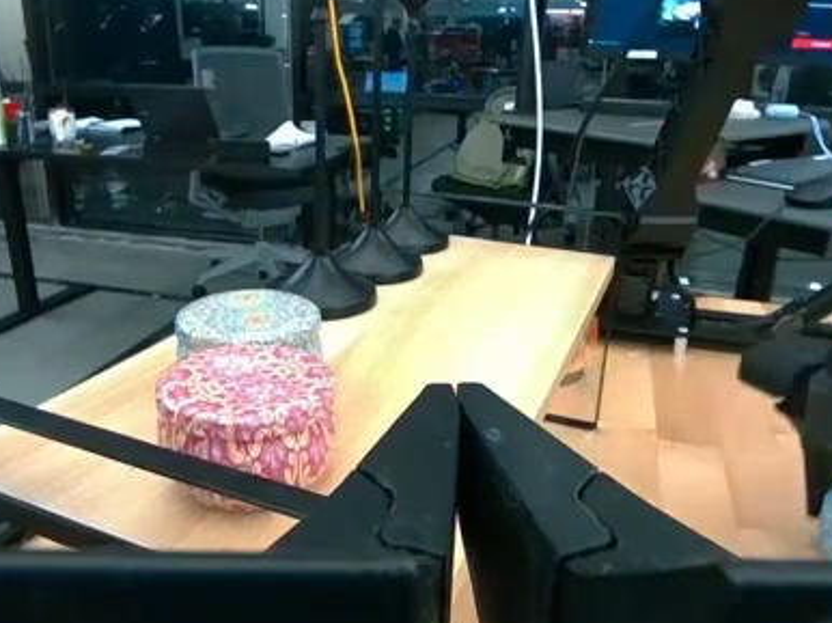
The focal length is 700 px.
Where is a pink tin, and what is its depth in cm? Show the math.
Location: (242, 395)
Edge pixels: (158, 382), (332, 425)
Size in the image = sqrt((332 - 158)^2 + (425 - 382)^2) = 179 px
True size ≈ 6.1 cm
Distance from the camera = focal length * true size / size in the image = 700 * 6.1 / 179 = 23.9 cm
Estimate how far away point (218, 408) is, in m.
0.224
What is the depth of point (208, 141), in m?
2.344
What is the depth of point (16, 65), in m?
3.658
